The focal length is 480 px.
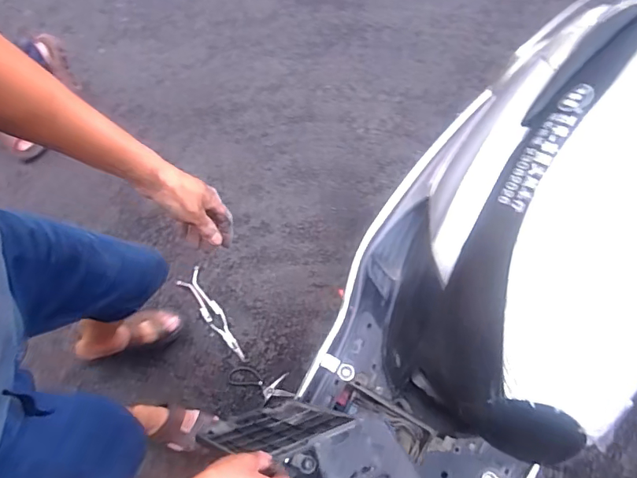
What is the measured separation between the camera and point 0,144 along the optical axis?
1.45 meters

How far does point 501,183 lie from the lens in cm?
73.9

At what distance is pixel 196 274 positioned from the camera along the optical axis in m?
1.36

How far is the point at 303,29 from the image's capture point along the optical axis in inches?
66.64

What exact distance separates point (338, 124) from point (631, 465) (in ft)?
3.96

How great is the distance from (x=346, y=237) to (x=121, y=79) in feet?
3.19

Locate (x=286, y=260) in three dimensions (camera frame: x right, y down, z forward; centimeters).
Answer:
(-9.4, 6.2, 139.4)

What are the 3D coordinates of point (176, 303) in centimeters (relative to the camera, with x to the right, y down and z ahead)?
(-39.5, 18.0, 133.4)

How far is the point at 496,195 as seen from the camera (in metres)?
0.74

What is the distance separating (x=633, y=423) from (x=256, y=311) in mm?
995

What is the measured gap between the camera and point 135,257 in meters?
0.80

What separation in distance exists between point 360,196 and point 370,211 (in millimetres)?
57

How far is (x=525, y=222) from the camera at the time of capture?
26.70 inches

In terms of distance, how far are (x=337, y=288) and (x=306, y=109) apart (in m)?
0.61

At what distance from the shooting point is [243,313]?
133.3 centimetres

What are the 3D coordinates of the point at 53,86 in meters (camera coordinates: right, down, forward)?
(-0.258, -0.148, 0.461)

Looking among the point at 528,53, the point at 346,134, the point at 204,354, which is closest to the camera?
the point at 528,53

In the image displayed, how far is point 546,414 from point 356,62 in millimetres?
1341

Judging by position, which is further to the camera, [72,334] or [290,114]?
[290,114]

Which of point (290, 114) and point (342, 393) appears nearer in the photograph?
point (342, 393)

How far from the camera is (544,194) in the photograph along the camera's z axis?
0.69 meters

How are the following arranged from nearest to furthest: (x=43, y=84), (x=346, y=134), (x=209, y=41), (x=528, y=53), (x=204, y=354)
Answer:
1. (x=43, y=84)
2. (x=528, y=53)
3. (x=204, y=354)
4. (x=346, y=134)
5. (x=209, y=41)

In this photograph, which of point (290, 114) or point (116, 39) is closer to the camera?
point (290, 114)
